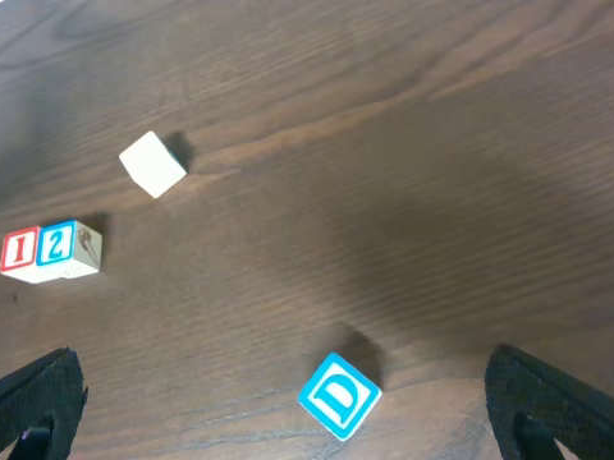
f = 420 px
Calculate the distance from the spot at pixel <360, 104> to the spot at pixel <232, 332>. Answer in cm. 18.0 cm
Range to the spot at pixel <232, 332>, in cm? 25.4 cm
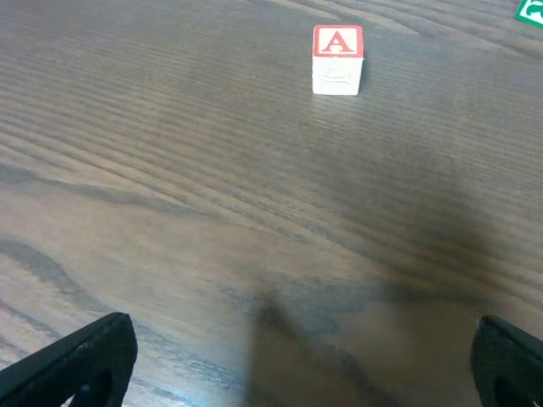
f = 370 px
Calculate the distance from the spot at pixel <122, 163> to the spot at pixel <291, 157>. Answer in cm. 10.2 cm
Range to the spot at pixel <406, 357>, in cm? 16.3 cm
